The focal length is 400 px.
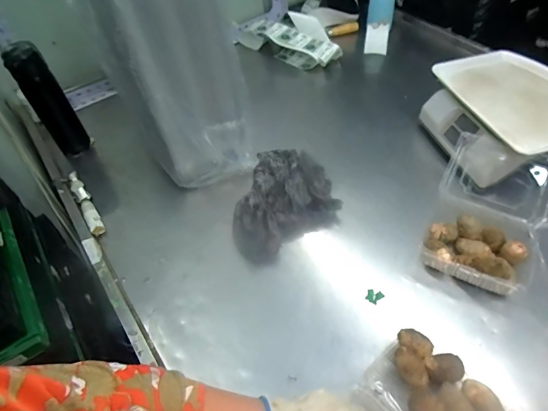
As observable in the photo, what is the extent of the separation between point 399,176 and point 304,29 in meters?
0.515

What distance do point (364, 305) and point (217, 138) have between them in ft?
1.325

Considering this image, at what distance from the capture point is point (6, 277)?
512 millimetres

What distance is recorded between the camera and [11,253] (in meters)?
0.565

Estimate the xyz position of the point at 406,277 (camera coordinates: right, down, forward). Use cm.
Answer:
(22.1, 11.9, 65.4)

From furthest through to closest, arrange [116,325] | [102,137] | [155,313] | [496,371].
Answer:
[102,137], [116,325], [155,313], [496,371]

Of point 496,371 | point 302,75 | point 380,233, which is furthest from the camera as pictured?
point 302,75

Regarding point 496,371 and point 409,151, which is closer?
point 496,371

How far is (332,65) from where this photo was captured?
1076 millimetres

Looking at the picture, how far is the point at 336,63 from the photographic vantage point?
3.545ft

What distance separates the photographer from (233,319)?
0.622 m

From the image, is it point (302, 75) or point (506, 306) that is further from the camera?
point (302, 75)

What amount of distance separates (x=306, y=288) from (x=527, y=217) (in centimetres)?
39.3

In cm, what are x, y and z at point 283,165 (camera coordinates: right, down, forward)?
(1.9, -7.9, 79.3)

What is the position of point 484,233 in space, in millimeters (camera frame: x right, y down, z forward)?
(348, 47, 647)

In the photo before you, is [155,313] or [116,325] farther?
[116,325]

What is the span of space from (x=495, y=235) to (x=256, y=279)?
399mm

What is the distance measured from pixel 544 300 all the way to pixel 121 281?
0.659 meters

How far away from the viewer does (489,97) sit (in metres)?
0.751

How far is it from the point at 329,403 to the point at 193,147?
47.4cm

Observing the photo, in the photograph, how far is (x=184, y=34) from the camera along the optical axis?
28.14 inches

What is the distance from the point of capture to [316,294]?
0.639 m

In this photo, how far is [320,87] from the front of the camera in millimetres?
1065
